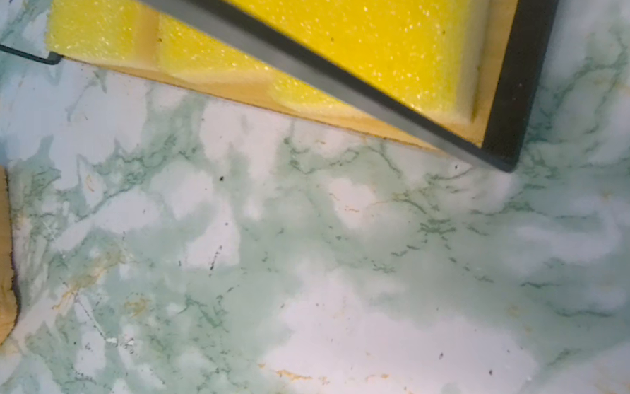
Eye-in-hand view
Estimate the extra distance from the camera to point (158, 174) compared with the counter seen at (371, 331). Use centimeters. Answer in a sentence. Measured from the camera, point (158, 174) sits behind the counter seen at (371, 331) by 9.8 cm.
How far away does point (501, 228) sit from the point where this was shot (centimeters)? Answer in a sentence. From the look of it, point (501, 228) is 14.2 cm from the camera.
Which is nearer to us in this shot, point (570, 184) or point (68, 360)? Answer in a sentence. Looking at point (570, 184) and point (68, 360), what sits nearer the lens is point (570, 184).
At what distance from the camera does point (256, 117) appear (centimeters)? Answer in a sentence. The estimated depth of point (256, 117) from the camera is 22.4 cm.
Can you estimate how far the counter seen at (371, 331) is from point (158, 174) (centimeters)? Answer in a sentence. The distance from point (158, 174) to the counter seen at (371, 331) is 14.9 cm.
